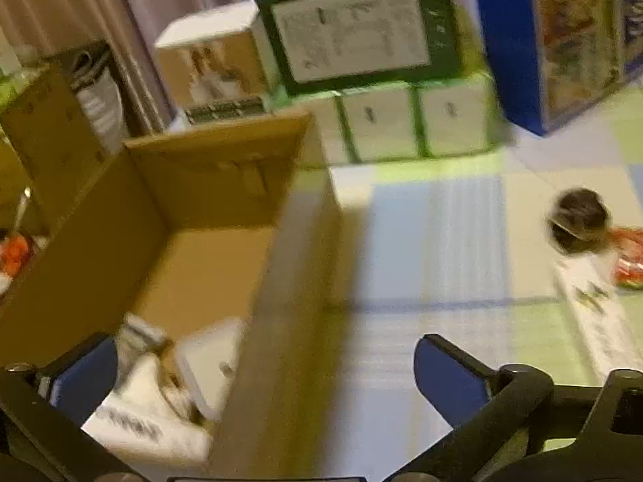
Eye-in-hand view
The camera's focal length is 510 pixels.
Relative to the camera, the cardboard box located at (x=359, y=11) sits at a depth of 49 cm.
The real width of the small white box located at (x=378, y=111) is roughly 8 cm.
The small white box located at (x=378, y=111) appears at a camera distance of 56 cm.
